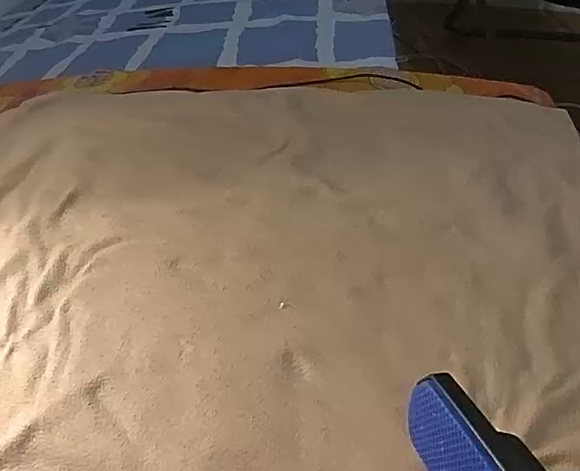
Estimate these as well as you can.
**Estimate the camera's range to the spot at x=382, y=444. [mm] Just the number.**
277

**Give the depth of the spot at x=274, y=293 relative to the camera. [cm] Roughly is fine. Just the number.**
36

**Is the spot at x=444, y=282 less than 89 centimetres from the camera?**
yes

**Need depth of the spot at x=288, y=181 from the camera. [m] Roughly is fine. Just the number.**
0.45

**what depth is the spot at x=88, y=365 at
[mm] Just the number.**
319

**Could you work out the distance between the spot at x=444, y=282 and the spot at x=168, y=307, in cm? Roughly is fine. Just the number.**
19

